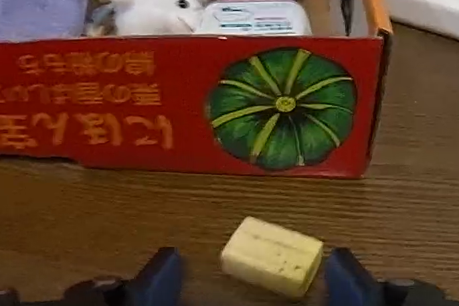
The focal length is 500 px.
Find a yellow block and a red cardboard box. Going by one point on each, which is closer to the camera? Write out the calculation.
Yellow block: pixel (263, 254), depth: about 17.3 cm
Red cardboard box: pixel (181, 103), depth: about 19.7 cm
Depths: 17.3 < 19.7
Answer: yellow block
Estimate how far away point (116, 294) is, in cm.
9.4
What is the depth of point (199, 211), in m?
0.206
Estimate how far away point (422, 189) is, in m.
0.215
